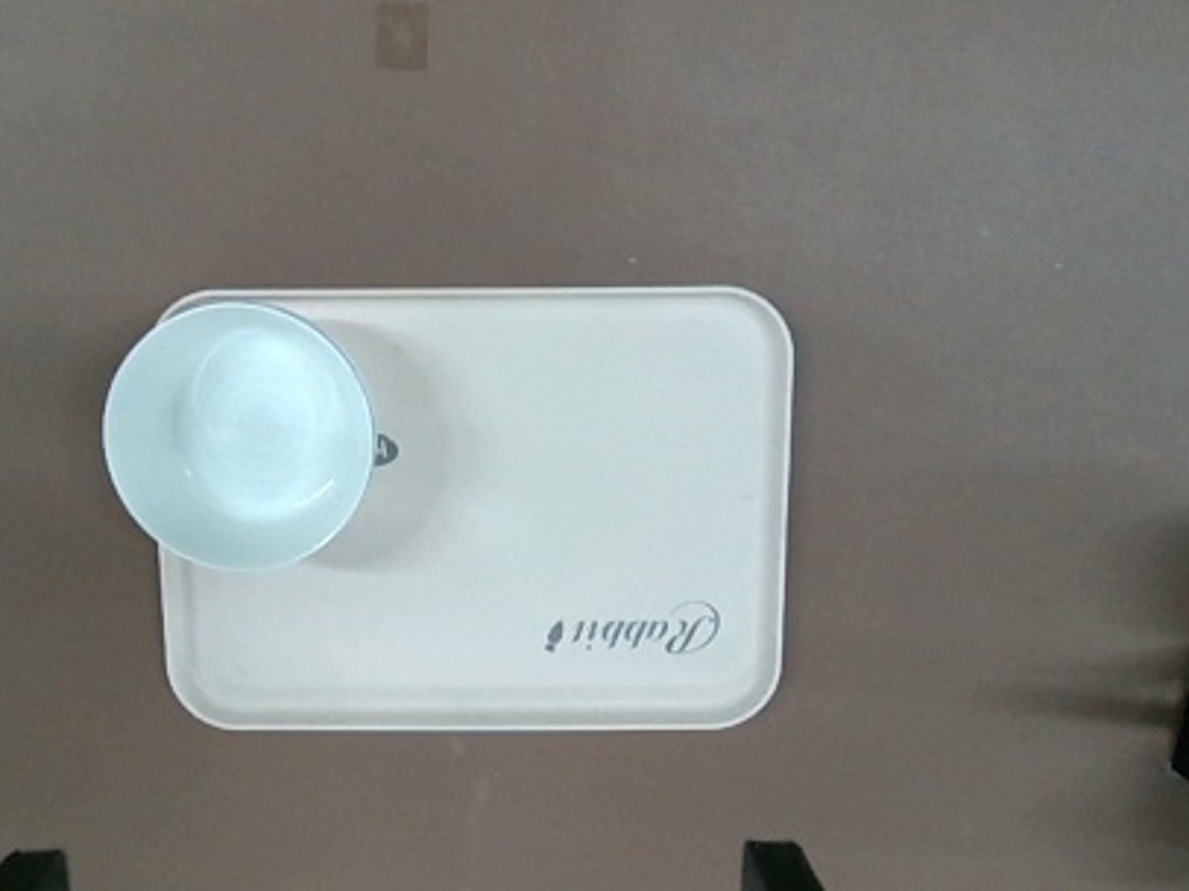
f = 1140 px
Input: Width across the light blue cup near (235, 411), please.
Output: approximately 120 millimeters
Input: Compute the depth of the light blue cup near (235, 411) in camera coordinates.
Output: approximately 534 millimeters
